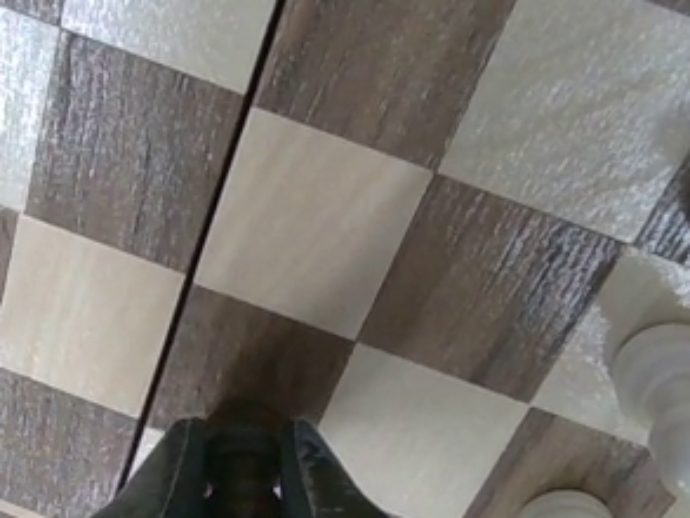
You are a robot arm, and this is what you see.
[INFO] depth of point column 554, row 118: 130 mm
[INFO] depth of point column 95, row 462: 163 mm
[INFO] sensor-to-point column 184, row 170 distance: 137 mm
[INFO] depth of point column 448, row 269: 141 mm
